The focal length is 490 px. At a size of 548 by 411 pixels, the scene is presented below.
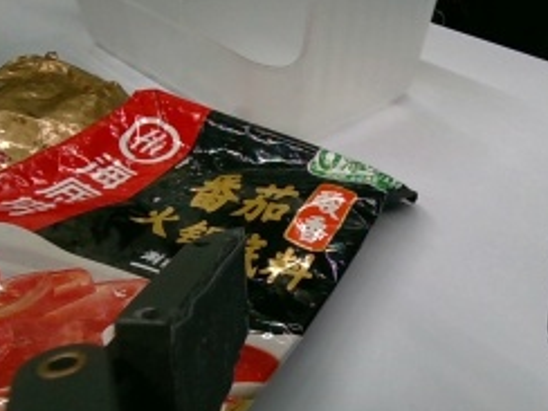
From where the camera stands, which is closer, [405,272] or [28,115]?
[405,272]

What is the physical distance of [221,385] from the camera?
84 millimetres

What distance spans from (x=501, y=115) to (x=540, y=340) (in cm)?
19.0

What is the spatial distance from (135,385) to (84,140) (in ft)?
0.620

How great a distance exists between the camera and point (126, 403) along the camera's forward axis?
6.9cm

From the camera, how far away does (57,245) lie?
0.179 meters

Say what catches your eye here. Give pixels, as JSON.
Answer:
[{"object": "clear plastic bin", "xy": [270, 10]}]

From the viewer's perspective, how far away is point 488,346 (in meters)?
0.173

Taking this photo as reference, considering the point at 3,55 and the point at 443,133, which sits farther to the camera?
the point at 3,55

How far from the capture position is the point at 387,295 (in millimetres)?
195

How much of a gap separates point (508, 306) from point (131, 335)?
167mm

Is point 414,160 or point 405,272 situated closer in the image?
point 405,272

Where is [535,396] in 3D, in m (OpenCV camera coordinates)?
(0.091, 0.067, 0.156)

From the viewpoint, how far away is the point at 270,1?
348 mm

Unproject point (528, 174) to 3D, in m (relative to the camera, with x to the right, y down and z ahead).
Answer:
(0.146, -0.018, 0.262)

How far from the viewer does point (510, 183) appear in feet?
0.839

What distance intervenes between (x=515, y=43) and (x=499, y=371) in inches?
60.87

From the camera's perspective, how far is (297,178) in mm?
210
